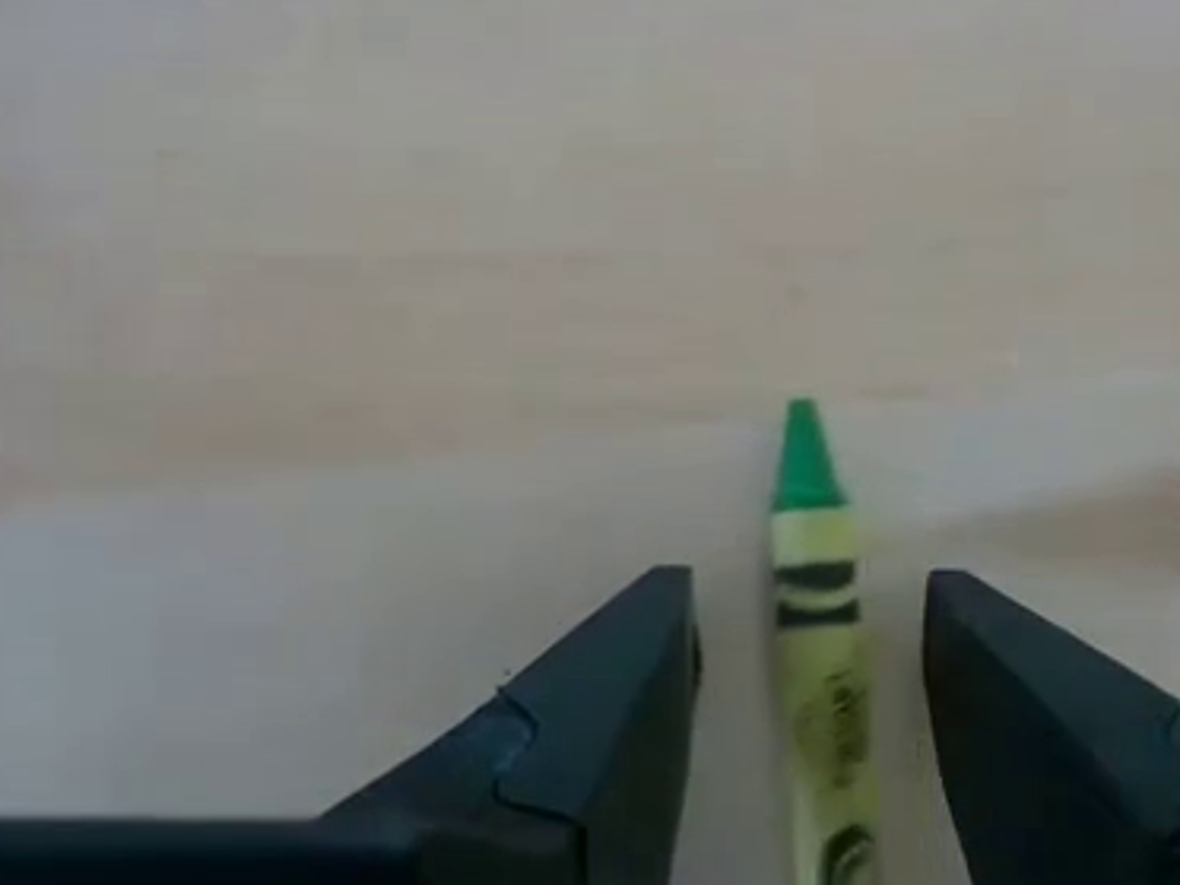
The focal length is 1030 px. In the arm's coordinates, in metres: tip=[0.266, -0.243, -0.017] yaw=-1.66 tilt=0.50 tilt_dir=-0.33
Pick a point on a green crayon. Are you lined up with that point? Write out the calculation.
Green crayon: at (816, 661)
Spot straight below the gripper: (816, 621)
Error right in the picture ~ -0.003 m
Error up in the picture ~ -0.002 m
Picture right, in the arm's axes = (cos(yaw), sin(yaw)) = (cos(-1.66), sin(-1.66)) = (-0.089, -0.996)
Picture up, in the arm's axes = (-sin(yaw), cos(yaw)) = (0.996, -0.089)
Move = error right * picture right + error up * picture up = -0.003 * (-0.089, -0.996) + (-0.002) * (0.996, -0.089) = (-0.002, 0.003) m
Target = tip + move = (0.266, -0.243) + (-0.002, 0.003) = (0.264, -0.240) m
Distance to move = sqrt((-0.002)**2 + 0.003**2) = 0.004 m
Lined up (within 0.02 m)? 0.004 < 0.02, so yes
